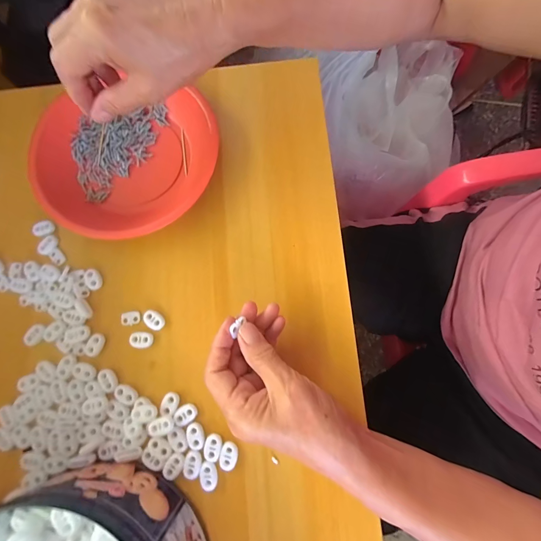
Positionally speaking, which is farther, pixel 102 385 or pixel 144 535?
pixel 102 385

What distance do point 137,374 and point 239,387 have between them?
0.394ft

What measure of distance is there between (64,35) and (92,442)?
1.079 feet

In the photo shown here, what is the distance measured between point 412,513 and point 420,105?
0.55 meters

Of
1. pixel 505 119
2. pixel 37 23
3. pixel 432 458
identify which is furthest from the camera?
pixel 505 119

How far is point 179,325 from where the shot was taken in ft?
0.96

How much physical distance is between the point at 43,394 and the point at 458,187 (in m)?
0.53

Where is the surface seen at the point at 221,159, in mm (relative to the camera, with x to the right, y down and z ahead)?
(-54, -123, 322)

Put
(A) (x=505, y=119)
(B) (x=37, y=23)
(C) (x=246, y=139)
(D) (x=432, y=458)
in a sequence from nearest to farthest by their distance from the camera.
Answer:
(D) (x=432, y=458) → (C) (x=246, y=139) → (B) (x=37, y=23) → (A) (x=505, y=119)

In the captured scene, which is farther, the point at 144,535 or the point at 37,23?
the point at 37,23

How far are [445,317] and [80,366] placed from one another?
43.7 centimetres

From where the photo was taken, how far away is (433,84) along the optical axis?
0.50 m

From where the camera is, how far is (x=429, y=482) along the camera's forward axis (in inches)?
9.07

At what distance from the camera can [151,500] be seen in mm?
232

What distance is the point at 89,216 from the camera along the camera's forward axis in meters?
0.31

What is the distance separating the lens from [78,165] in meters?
0.33

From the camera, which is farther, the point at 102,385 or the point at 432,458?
the point at 102,385

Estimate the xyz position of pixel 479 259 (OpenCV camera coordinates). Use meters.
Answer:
(0.249, -0.013, 0.349)

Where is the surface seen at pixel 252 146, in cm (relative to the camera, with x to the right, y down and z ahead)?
(-2.1, -14.1, 33.2)

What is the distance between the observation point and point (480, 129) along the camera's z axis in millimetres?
885

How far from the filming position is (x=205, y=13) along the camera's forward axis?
207mm

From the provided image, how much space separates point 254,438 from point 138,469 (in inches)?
5.01

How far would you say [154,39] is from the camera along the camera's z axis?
206 millimetres
